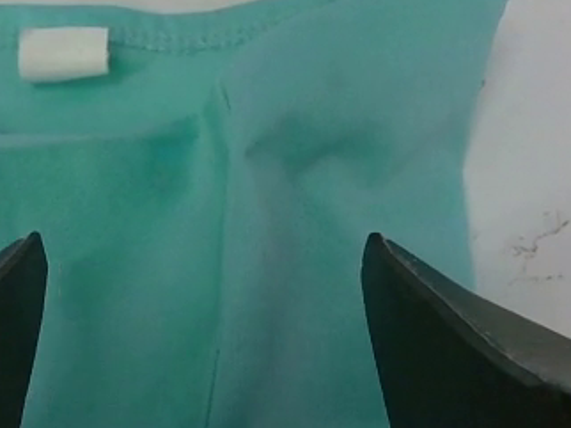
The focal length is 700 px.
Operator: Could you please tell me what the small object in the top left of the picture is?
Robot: It is a small white tag that appears to be attached to the fabric.
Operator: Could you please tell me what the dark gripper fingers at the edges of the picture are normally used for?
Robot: Grasping and holding objects
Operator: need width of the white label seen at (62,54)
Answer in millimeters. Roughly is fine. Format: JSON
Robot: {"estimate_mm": 15}
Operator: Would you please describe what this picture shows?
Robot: A piece of teal-green fabric with a small white tag lies on a white surface, with dark gripper fingers visible at the left and right edges.
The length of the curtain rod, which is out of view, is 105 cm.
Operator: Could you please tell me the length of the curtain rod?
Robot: 105 cm
